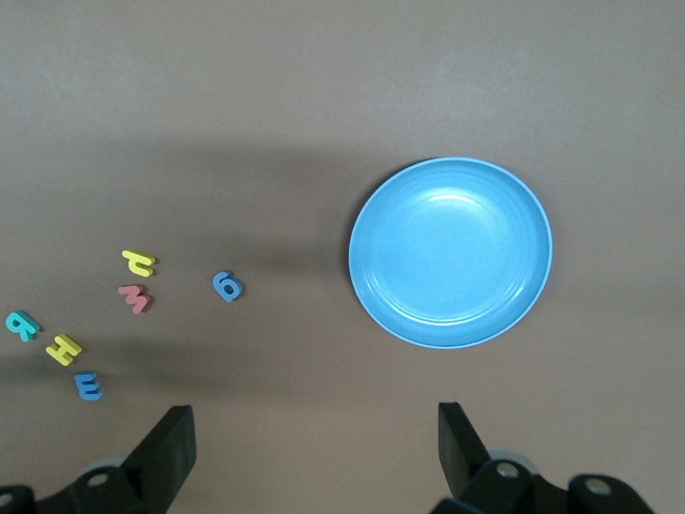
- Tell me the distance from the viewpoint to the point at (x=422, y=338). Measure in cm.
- approximately 43.7 cm
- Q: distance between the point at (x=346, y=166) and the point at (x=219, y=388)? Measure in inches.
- approximately 12.0 in
